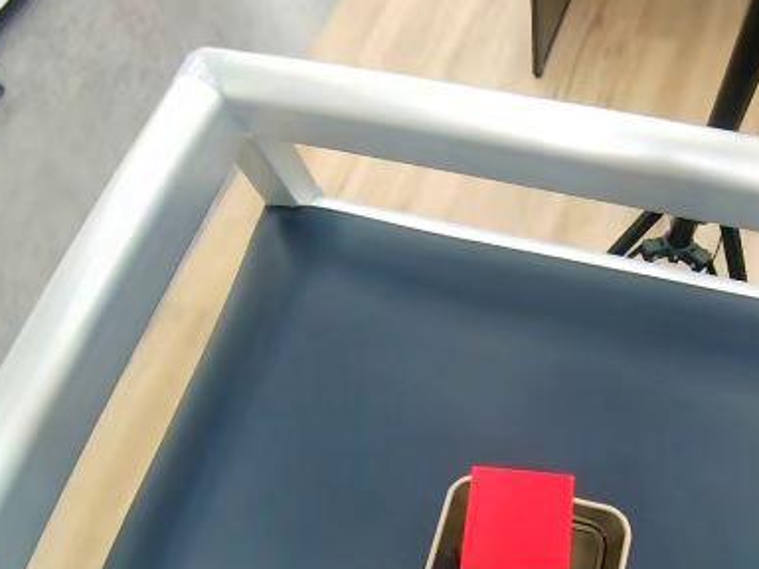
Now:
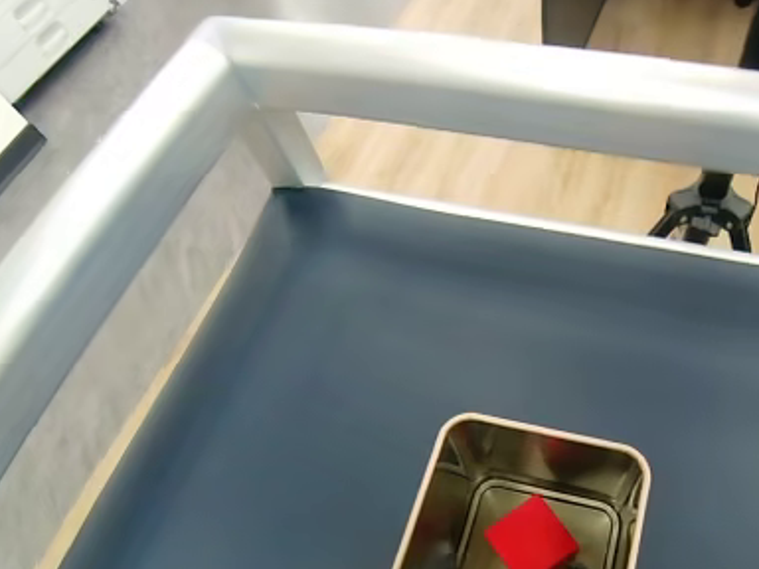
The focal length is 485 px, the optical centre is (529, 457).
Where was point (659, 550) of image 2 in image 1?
[636, 566]
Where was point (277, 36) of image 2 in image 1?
[270, 73]
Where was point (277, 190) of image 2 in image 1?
[271, 208]
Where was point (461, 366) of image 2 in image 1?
[458, 391]
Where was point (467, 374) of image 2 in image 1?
[463, 399]
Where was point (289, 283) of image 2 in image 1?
[289, 304]
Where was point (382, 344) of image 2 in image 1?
[382, 369]
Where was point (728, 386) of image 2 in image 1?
[703, 413]
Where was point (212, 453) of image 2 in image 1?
[228, 476]
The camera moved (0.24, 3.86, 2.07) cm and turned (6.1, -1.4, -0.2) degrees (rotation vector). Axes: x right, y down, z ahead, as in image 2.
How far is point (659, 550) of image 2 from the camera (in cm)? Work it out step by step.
Match in image 1: (636, 566)
Lens distortion: small
Corrected for the turn = (636, 566) rotated by (-6.1, 1.4, 0.2) degrees = (652, 623)
Disparity in y = 623 - 550 = 73 px
Pixels from centre = 623 - 457 = 166 px
Depth = (focal length · move down - pixels from centre · move ahead) / disparity = (485 · 3.86 - 166 · 2.07) / 73 = (1872.1 - 343.62) / 73 = 1528.48 / 73 = 20.9 cm
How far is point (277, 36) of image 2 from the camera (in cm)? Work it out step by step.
Match in image 1: (270, 73)
Lens distortion: small
Corrected for the turn = (270, 73) rotated by (-6.1, 1.4, 0.2) degrees = (304, 154)
Disparity in y = 154 - 36 = 118 px
Pixels from centre = 154 - 457 = -303 px
Depth = (focal length · move down - pixels from centre · move ahead) / disparity = (485 · 3.86 - (-303) · 2.07) / 118 = (1872.1 - (-627.21)) / 118 = 2499.31 / 118 = 21.2 cm
